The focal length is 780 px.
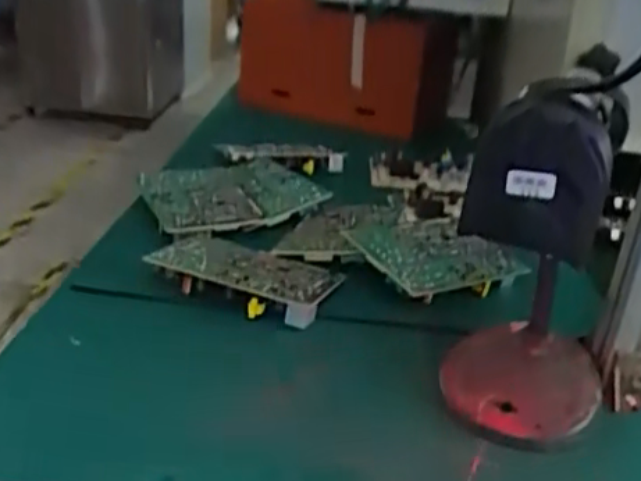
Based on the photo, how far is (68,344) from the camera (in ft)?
1.75

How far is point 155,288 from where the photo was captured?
0.60 meters

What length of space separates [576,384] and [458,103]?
658 millimetres

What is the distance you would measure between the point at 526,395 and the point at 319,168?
0.45 meters

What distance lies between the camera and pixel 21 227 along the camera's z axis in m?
2.32

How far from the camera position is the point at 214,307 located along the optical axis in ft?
1.94

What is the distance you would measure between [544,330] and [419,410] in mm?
106

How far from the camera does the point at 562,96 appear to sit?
1.389 ft

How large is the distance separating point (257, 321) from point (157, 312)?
8.0 cm

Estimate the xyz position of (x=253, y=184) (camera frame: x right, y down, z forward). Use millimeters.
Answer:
(-68, -58, 801)

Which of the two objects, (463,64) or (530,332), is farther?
(463,64)

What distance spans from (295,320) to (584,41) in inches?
15.40

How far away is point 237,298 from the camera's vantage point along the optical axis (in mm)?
586

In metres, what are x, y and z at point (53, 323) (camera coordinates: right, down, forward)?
(-0.193, 0.060, 0.569)

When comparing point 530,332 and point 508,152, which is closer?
point 508,152

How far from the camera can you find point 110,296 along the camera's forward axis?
23.68 inches

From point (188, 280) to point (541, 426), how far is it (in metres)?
0.28

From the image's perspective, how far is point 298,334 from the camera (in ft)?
1.92

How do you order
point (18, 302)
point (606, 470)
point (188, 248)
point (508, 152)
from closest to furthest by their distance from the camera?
point (508, 152)
point (606, 470)
point (188, 248)
point (18, 302)

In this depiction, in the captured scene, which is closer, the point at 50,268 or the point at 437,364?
the point at 437,364

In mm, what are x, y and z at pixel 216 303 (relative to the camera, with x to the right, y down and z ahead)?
(-79, 48, 590)

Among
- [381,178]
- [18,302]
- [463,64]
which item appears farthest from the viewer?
[18,302]

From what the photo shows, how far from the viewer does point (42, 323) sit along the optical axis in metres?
0.56
